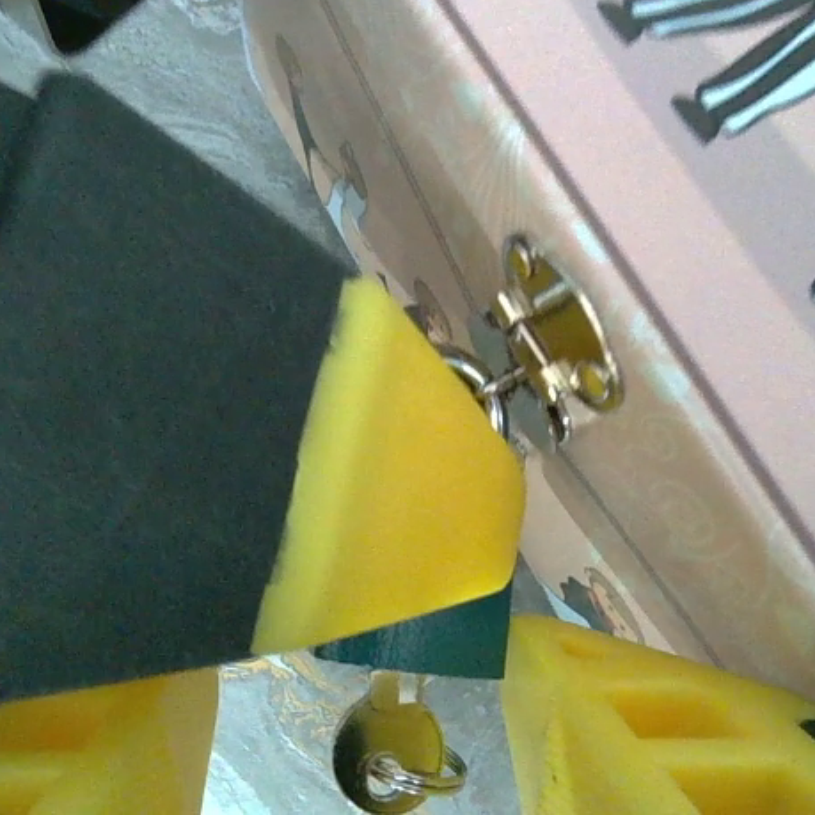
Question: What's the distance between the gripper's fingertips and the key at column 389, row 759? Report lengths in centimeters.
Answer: 1.5 centimeters.

